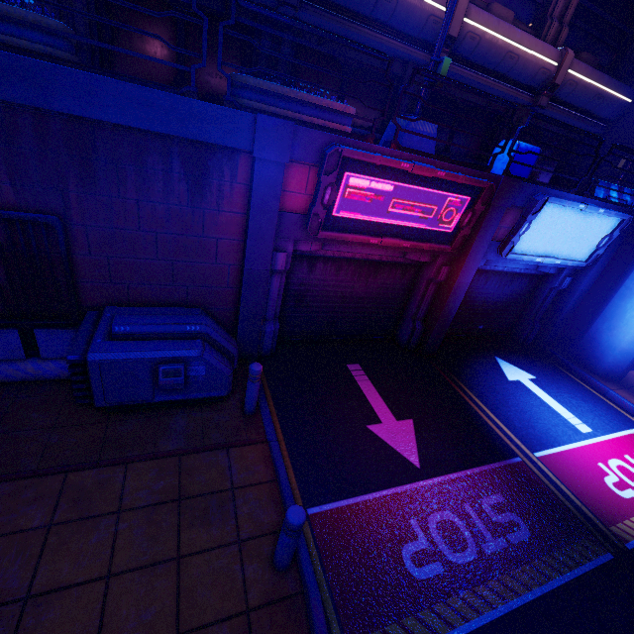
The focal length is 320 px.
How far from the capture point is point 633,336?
30.3ft

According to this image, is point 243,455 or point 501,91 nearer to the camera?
point 243,455

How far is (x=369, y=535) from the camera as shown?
459cm

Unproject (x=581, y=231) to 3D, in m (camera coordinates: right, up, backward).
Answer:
(6.94, 2.24, -8.30)

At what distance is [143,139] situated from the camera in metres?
4.71

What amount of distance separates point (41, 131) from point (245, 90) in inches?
114

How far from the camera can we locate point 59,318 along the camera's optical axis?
5.65m

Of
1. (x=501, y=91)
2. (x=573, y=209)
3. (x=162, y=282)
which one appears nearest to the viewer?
(x=162, y=282)

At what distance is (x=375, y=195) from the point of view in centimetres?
588

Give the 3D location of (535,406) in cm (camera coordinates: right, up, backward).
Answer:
(563, -231, -816)

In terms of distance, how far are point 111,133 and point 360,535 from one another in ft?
22.3

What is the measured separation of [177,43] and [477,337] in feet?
41.6

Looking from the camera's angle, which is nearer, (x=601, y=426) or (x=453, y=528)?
(x=453, y=528)

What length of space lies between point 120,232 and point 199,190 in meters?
1.48

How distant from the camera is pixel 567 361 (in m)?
10.4

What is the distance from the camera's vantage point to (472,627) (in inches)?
154

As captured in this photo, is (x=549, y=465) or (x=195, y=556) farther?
(x=549, y=465)

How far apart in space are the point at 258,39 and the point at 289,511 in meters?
11.4

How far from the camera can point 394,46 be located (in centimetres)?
966

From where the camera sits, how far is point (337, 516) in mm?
4727

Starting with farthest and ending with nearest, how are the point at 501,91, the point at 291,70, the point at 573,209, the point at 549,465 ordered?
the point at 501,91 → the point at 291,70 → the point at 573,209 → the point at 549,465

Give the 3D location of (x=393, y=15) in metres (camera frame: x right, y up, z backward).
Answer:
(2.20, 8.65, -9.09)

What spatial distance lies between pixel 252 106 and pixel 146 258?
3.11 m
